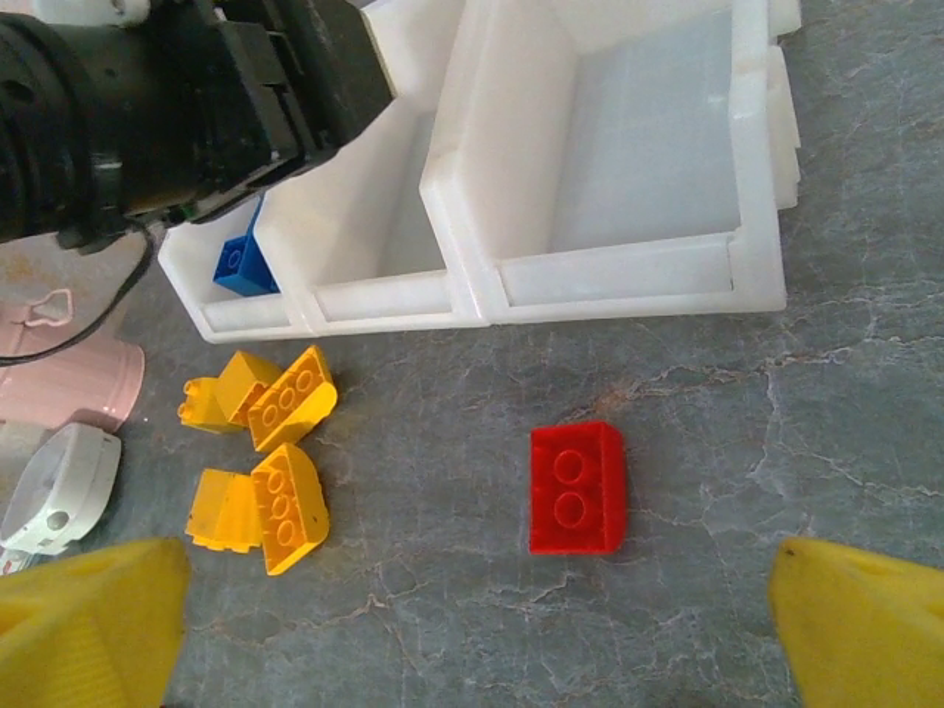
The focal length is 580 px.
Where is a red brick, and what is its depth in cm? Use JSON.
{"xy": [577, 487], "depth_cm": 21.8}
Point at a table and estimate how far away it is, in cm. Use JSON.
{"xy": [708, 487], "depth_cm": 21.0}
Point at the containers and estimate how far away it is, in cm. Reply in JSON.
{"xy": [620, 280], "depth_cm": 21.6}
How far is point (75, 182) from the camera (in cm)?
16.0
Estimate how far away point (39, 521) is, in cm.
41.8
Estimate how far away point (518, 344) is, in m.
0.28
